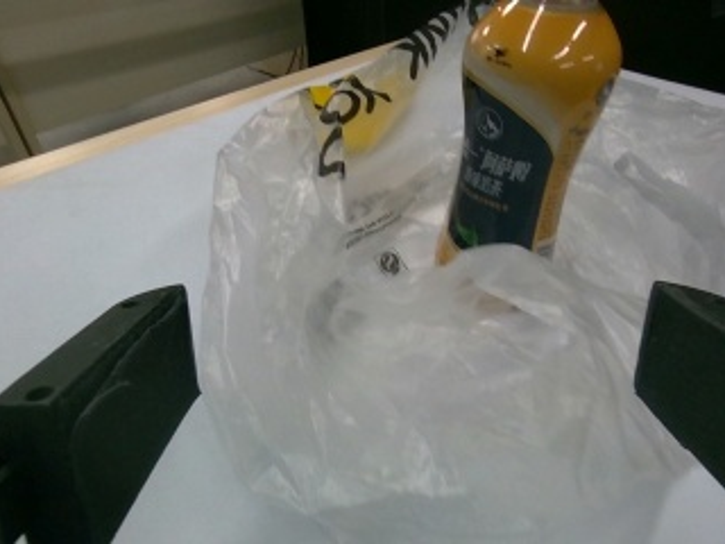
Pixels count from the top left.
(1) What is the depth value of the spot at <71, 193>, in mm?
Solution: Depth: 332 mm.
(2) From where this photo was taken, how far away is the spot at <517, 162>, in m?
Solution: That's 0.201 m.
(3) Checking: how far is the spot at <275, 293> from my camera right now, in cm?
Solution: Somewhere near 18.1 cm.
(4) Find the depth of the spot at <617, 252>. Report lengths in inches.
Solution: I'd say 11.4 in.
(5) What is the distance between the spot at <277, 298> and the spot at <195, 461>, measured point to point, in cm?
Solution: Just about 7.7 cm.
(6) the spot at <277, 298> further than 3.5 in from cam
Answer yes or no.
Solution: Yes.
